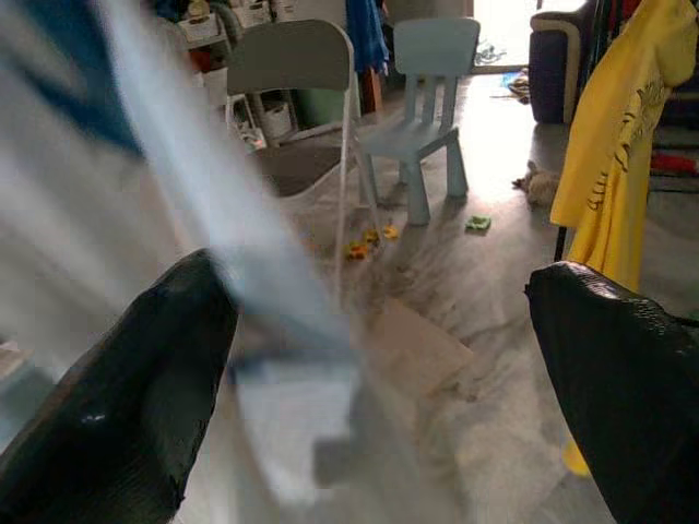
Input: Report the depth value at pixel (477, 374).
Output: Around 1034 mm
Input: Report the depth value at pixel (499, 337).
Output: Around 1112 mm
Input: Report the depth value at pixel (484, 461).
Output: Around 875 mm
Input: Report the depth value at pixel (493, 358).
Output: Around 1065 mm
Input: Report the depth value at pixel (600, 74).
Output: Around 521 mm
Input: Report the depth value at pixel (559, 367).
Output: Around 87 mm
